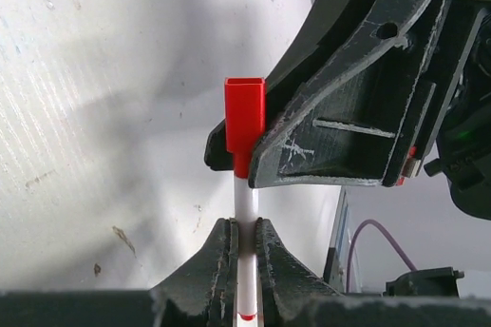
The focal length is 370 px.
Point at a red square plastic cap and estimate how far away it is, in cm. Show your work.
Pixel: (244, 92)
Edge pixels: (245, 78), (245, 178)
Size in the image = 178 - 78 = 100 px
Actual size ≈ 3.4 cm
Depth = focal length × actual size / size in the image = 370 × 3.4 / 100 = 12.6 cm
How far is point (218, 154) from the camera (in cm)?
13.3
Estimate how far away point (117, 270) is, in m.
0.133
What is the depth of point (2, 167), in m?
0.098
